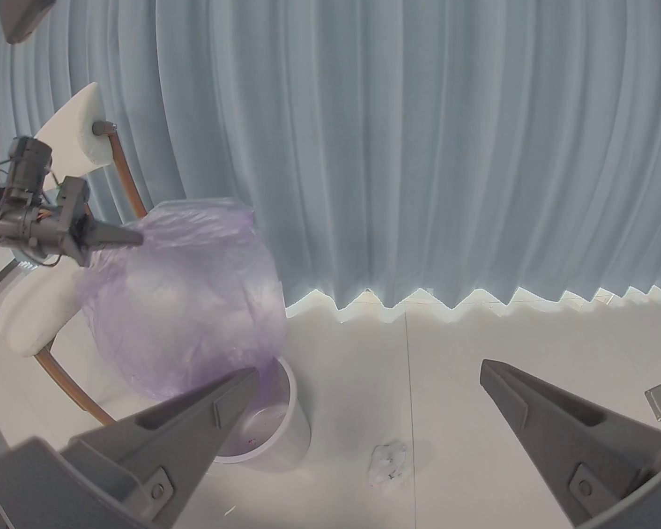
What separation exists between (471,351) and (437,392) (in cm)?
17.0

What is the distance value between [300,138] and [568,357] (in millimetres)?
1001

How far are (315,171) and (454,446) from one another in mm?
725

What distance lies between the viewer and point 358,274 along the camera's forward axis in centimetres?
78.3

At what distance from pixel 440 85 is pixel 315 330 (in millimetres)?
768

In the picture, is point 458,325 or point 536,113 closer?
point 536,113

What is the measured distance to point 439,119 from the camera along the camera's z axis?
0.482 m

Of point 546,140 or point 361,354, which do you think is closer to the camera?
point 546,140

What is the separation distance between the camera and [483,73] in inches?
13.99

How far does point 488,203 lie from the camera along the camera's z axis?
530mm

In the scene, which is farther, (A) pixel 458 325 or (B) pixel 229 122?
(A) pixel 458 325

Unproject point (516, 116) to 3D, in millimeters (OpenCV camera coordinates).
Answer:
(429, -353, 409)

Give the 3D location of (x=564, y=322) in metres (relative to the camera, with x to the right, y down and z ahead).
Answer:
(0.783, 0.214, 0.581)

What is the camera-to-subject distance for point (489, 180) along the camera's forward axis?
46.6 cm

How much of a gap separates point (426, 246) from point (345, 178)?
32.3 centimetres

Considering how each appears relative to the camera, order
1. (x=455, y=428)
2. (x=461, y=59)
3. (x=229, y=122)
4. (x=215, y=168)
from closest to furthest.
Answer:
(x=461, y=59), (x=455, y=428), (x=229, y=122), (x=215, y=168)

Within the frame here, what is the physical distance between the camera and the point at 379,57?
40.3cm

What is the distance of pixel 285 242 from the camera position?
0.744m

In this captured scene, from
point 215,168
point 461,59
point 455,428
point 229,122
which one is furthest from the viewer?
point 215,168

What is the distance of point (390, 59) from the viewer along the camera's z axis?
1.250ft

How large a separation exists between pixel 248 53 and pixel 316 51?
0.596 ft

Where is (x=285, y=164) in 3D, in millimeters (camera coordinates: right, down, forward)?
(-130, -272, 639)

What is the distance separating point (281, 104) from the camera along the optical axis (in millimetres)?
554
